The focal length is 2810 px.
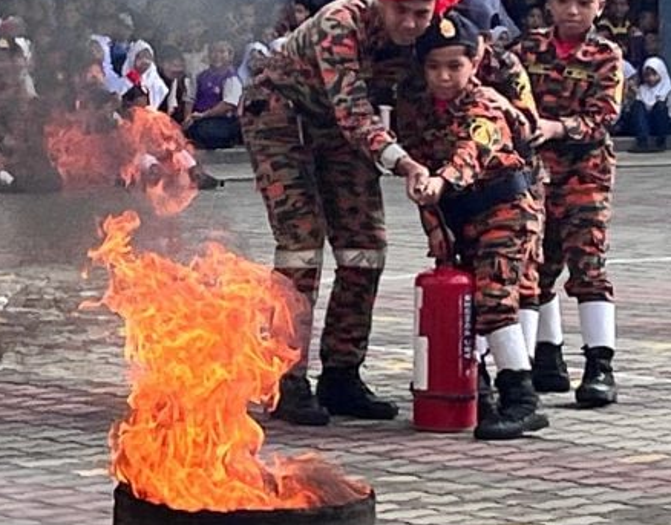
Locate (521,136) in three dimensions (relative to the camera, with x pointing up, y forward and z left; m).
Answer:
(0.46, 10.38, -0.69)

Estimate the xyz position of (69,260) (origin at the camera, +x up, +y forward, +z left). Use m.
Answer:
(0.01, 11.83, 1.12)

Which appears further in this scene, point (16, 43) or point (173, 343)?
point (16, 43)

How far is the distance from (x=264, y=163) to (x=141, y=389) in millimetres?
2690

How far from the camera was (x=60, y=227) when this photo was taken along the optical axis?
12.2 m

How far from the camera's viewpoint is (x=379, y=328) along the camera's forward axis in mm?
13355

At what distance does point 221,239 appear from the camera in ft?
37.9

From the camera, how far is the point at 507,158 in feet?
33.5

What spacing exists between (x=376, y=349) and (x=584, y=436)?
2.36 metres

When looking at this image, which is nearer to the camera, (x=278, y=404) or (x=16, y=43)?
(x=278, y=404)

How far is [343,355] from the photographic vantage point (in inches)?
417

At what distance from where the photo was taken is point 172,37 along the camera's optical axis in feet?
47.4

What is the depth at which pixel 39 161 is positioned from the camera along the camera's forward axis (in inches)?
475

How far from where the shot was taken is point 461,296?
398 inches

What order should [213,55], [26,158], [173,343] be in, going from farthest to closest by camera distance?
[213,55] → [26,158] → [173,343]

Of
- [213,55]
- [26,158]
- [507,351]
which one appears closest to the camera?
[507,351]

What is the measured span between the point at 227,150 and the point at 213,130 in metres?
2.36

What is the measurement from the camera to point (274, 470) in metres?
7.74

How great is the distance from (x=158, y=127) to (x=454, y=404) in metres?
1.86

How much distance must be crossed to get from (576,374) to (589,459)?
215 centimetres

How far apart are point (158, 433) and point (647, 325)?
6.51 m

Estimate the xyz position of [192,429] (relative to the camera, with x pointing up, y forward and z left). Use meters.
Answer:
(-0.46, 7.67, 0.39)
